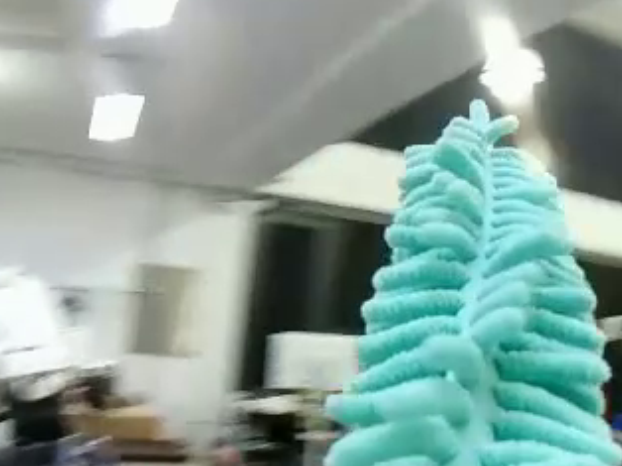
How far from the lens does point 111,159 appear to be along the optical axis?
555.6 cm

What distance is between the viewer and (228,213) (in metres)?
6.600

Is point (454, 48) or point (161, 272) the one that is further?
point (161, 272)

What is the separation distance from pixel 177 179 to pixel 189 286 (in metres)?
0.992

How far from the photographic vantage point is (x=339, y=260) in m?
6.935

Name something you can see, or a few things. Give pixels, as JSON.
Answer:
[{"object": "duster", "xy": [468, 425]}]

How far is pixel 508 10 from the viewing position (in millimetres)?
2769

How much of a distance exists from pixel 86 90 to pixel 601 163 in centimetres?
512.5

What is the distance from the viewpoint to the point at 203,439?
6.289m

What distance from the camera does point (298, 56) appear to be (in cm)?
353.2

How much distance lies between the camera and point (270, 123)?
453.5cm

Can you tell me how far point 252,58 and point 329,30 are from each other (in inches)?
21.67

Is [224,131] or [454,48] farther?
[224,131]

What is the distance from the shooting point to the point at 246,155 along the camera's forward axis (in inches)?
206.20

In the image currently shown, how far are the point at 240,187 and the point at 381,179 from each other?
1.409 meters

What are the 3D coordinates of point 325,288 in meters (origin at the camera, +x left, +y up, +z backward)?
(-0.139, -0.530, -6.871)

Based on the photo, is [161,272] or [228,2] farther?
[161,272]

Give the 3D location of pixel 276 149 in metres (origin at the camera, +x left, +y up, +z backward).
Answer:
(0.250, 0.583, -5.006)
